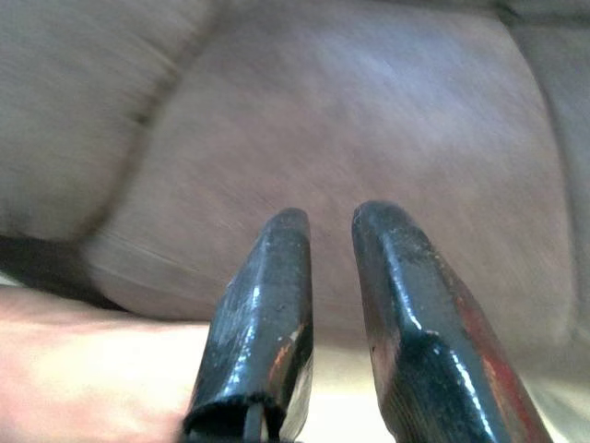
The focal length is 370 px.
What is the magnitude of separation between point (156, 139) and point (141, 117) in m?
0.030

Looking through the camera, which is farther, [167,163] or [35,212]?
[167,163]

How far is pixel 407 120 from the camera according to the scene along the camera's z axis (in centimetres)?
39.3

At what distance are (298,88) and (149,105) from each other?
16.1 centimetres

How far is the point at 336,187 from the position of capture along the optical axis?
0.365m

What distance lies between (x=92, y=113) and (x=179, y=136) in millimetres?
82

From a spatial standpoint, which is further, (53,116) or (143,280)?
(143,280)

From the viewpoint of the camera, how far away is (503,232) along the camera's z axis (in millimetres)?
368

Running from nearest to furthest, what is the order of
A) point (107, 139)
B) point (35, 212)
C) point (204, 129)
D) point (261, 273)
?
point (261, 273) → point (35, 212) → point (107, 139) → point (204, 129)

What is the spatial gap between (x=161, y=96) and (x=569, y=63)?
51.6cm

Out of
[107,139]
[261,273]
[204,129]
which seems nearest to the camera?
[261,273]

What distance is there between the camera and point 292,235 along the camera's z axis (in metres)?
0.075

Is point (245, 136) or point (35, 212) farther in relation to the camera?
point (245, 136)

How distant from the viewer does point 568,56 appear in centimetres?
49.6

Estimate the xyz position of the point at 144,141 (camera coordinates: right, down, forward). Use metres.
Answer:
(-0.155, -0.073, 0.382)

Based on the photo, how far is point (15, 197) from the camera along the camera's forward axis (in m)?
0.281

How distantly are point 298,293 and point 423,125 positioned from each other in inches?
14.63

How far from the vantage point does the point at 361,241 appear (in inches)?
3.36

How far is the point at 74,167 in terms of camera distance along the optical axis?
31.0cm

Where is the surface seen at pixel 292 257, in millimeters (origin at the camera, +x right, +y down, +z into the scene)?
(-1, 8, 68)

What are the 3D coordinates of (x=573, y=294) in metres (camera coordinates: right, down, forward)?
(0.285, 0.085, 0.380)

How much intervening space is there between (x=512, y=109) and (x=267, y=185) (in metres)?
0.290

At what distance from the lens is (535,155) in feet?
1.304
